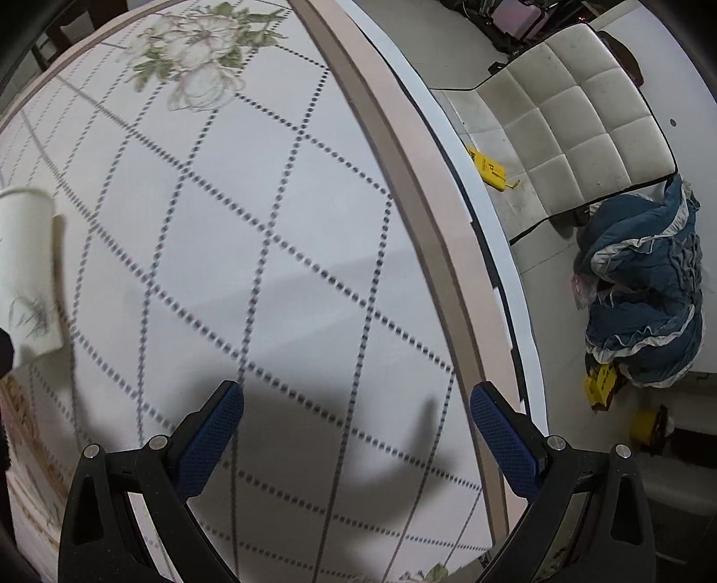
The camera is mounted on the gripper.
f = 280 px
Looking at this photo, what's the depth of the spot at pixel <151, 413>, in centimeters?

~10.3cm

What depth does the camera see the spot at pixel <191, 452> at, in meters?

~0.062m

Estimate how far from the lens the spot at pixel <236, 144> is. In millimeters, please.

~116mm

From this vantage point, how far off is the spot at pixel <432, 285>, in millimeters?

~140mm

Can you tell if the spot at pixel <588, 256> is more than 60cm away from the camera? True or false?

true

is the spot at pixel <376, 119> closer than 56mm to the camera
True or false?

false

